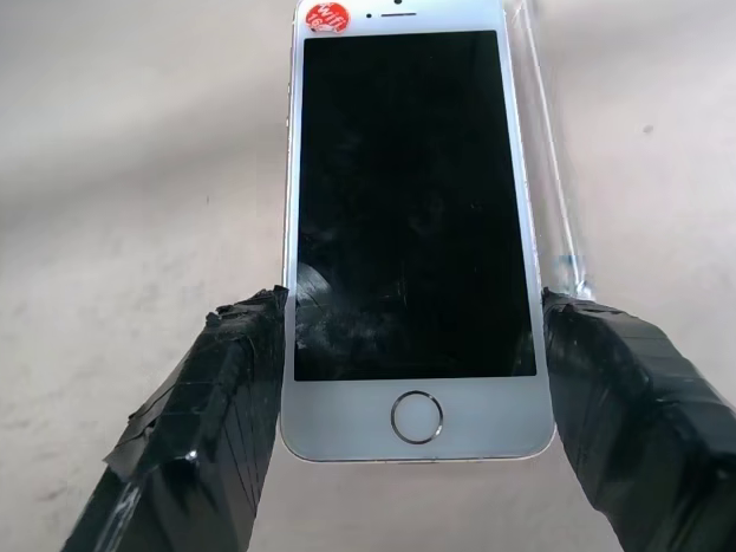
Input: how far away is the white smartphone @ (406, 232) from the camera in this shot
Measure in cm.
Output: roughly 10.8 centimeters
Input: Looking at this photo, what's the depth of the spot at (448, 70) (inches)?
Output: roughly 4.7 inches
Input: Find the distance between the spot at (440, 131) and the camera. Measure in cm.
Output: roughly 11.5 centimeters
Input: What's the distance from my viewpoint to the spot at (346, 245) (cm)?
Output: roughly 10.8 centimeters
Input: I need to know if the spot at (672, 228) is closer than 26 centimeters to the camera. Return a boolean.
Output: true
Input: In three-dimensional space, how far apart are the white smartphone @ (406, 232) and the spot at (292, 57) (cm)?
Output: roughly 6.0 centimeters
